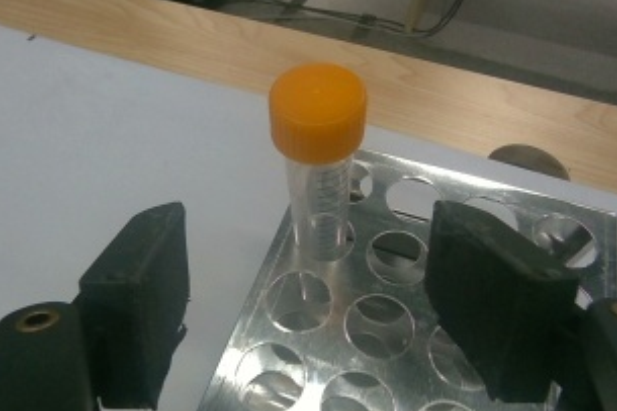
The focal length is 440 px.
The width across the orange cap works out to 0.020 m.
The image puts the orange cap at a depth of 0.092 m.
